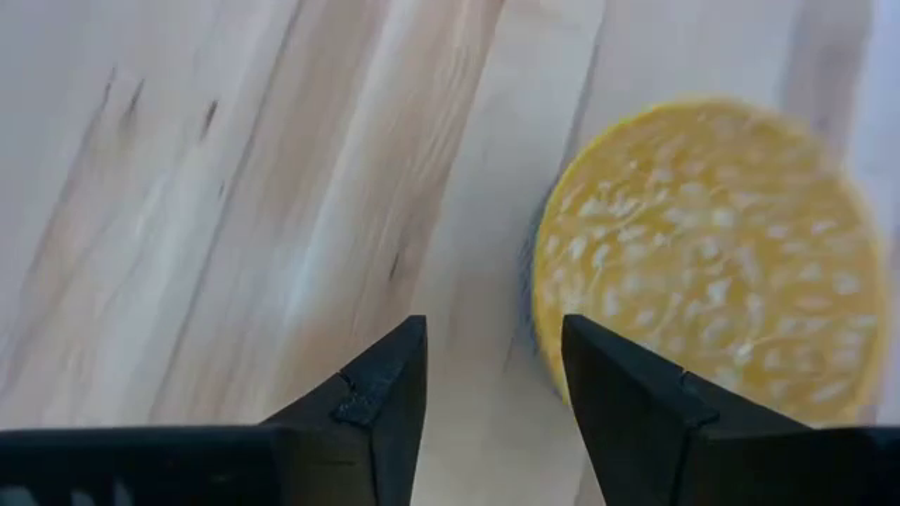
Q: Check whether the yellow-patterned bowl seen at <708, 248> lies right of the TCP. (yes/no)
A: yes
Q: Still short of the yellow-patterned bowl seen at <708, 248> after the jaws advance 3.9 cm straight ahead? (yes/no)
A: yes
